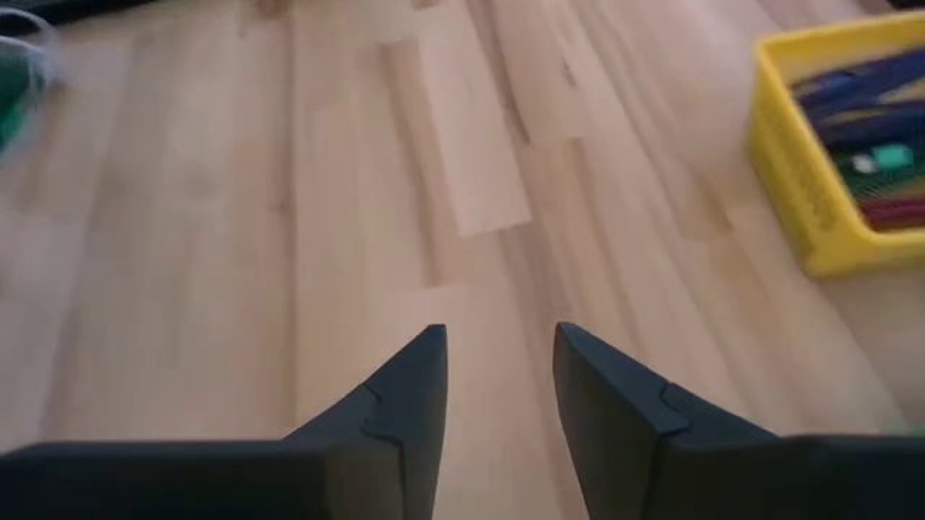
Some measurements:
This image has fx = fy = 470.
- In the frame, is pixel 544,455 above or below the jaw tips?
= below
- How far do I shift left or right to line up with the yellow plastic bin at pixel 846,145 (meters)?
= 0.166 right
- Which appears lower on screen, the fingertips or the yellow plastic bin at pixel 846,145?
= the fingertips
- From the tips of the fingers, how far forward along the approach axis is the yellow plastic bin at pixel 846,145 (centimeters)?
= 12.2
